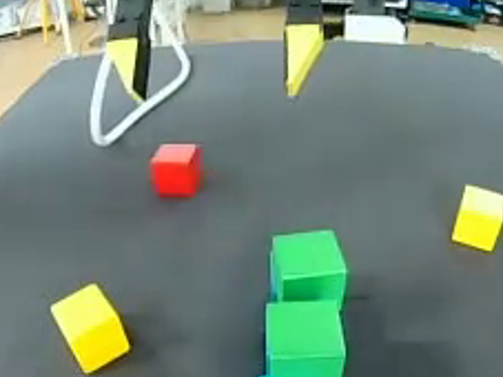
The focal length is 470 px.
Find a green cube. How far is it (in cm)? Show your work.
Position in the image: (302, 329)
Edges: (267, 347), (344, 347)
Size in the image = 344 - 267 = 77 px
Real size ≈ 3.0 cm
Depth = focal length · real size / size in the image = 470 · 3.0 / 77 = 18.3 cm
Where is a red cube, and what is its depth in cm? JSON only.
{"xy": [178, 160], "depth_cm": 33.8}
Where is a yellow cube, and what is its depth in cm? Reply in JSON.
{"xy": [85, 316], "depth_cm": 22.6}
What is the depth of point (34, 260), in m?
0.300
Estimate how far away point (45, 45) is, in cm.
325.7
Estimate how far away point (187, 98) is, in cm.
48.6
